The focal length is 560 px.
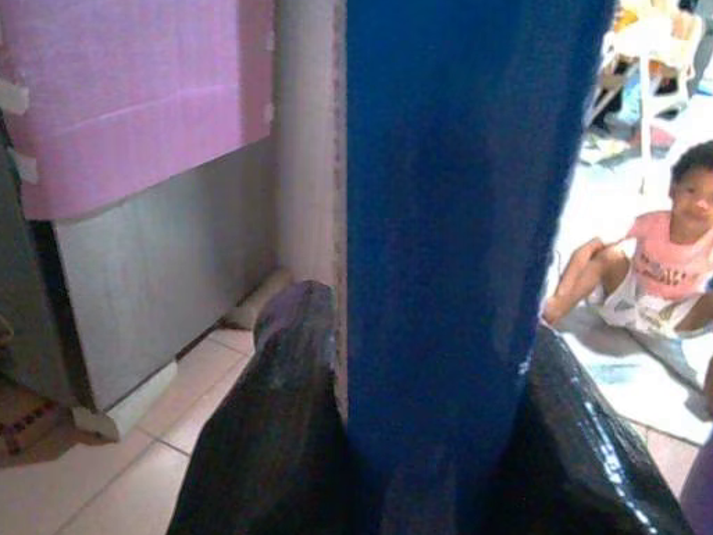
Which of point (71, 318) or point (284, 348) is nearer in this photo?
point (284, 348)

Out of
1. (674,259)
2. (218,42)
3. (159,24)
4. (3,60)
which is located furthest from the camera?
(674,259)

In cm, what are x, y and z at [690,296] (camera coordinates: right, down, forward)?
(77.2, 6.9, 128.5)

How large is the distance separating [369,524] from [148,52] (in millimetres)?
859

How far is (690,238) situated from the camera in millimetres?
1255

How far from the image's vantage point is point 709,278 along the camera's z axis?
49.87 inches

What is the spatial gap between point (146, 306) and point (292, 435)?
96.8cm

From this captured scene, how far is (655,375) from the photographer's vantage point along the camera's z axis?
125.8 cm

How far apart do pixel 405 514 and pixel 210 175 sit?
1.003 meters

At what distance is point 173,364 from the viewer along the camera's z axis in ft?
3.561

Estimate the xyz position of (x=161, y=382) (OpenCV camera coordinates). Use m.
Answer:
(-0.376, 0.224, 1.060)

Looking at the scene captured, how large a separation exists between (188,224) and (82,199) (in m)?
0.242

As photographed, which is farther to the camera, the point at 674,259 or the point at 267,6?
the point at 674,259

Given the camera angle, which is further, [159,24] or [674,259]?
[674,259]

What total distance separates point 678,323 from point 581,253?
284 millimetres

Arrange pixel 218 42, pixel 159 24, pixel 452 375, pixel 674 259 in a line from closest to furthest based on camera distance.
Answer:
pixel 452 375 < pixel 159 24 < pixel 218 42 < pixel 674 259

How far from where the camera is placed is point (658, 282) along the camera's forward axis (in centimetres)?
130.0

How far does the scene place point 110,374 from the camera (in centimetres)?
92.2

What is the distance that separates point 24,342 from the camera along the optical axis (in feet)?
2.931

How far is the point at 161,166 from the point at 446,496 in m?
0.899

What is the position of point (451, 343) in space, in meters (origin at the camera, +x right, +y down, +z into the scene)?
(0.009, 0.007, 0.053)

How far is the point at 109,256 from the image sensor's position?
84.9 cm

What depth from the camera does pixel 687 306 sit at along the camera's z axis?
1.292 meters
